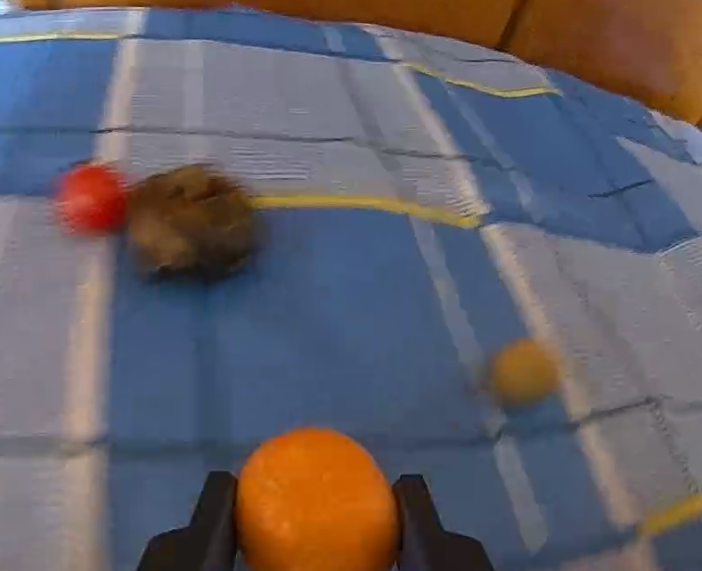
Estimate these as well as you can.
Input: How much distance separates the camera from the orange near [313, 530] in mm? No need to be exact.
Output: 97 mm
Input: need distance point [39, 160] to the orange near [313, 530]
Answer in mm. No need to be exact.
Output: 191 mm
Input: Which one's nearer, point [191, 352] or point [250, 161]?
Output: point [191, 352]
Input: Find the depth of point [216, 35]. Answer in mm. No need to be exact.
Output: 319 mm
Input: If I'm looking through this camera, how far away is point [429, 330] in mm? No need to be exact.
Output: 202 mm
